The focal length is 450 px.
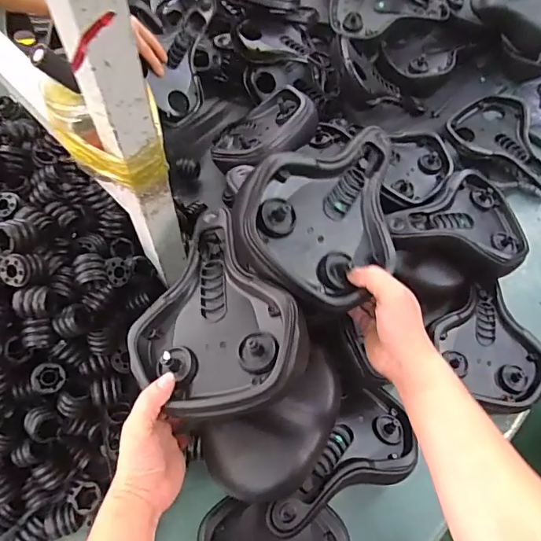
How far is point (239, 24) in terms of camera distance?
37.18 inches

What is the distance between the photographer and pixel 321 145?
825 millimetres

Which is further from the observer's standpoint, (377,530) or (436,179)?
(436,179)

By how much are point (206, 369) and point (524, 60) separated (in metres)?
1.026

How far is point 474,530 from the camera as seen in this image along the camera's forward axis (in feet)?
1.244

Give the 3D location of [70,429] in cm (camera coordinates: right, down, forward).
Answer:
(-26.0, 20.7, 59.2)

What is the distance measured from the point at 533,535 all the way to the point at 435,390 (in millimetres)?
134

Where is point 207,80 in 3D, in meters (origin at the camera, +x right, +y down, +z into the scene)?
(-0.134, -0.402, 0.964)

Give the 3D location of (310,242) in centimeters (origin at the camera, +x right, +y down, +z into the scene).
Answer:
(4.4, -3.1, 49.8)

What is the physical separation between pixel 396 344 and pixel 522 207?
1.952 feet

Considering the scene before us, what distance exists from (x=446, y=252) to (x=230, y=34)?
619 millimetres

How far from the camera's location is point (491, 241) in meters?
0.752

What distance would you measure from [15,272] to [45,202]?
118mm

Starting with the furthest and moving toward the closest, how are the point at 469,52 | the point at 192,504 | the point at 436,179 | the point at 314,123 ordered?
the point at 469,52, the point at 436,179, the point at 314,123, the point at 192,504

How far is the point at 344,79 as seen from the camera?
866mm

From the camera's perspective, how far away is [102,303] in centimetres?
57.5

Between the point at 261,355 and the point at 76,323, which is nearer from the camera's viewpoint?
the point at 261,355

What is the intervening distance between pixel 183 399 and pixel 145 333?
0.083m

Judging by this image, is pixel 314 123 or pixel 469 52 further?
pixel 469 52

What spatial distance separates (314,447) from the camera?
1.625 ft

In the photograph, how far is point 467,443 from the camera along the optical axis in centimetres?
41.3

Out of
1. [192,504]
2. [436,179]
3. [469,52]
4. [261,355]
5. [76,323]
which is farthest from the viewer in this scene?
[469,52]

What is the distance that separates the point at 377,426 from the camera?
63.7cm
